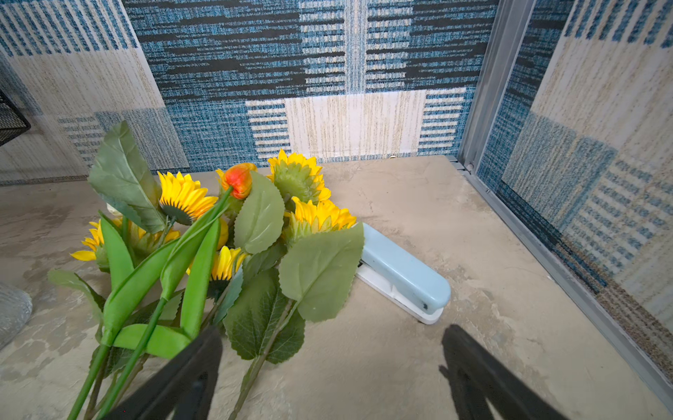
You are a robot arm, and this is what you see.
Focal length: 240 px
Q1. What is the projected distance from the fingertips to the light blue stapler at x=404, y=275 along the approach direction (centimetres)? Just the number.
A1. 10.1

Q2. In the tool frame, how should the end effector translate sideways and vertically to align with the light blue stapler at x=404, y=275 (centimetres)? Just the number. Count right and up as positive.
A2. 6.2, -5.6

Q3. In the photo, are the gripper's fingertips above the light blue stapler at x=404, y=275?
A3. no

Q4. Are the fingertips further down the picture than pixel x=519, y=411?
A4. no

